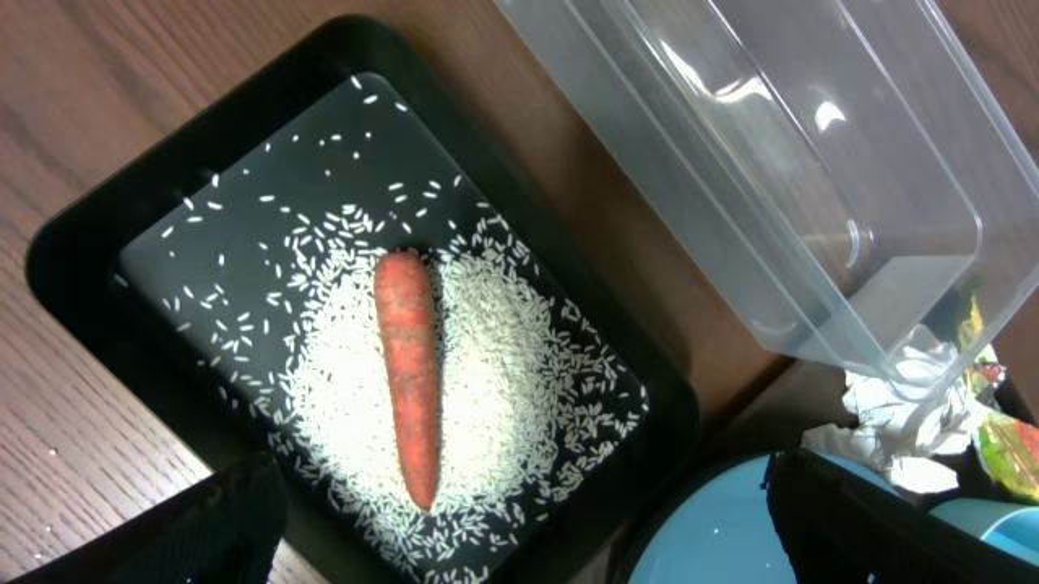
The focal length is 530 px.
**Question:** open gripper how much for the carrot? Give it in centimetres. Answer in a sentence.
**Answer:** The span of the carrot from edge to edge is 2.4 cm.

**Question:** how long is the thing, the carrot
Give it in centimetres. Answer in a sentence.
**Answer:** The longest measurement of the carrot is around 13.0 cm.

